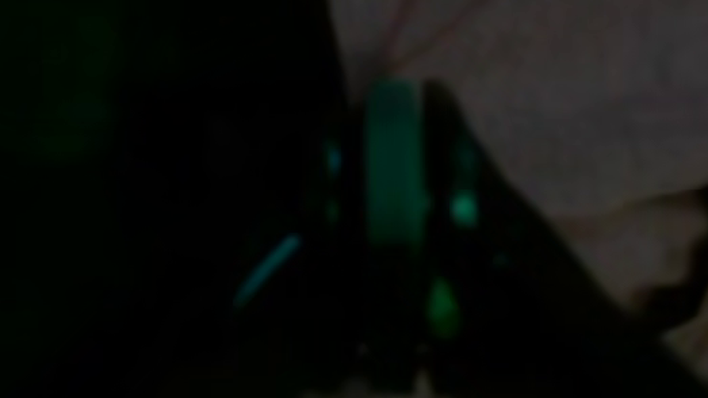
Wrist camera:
Judge whether the point at (680, 253) lies more than 0.1 meters away from the camera. Return a boolean.

true

Looking at this photo, would you say the point at (523, 56) is nearer to the camera than the point at (88, 71)? Return a boolean.

false

How far does the camera sit from the point at (494, 37)? (in m)

Looks like 0.128 meters.

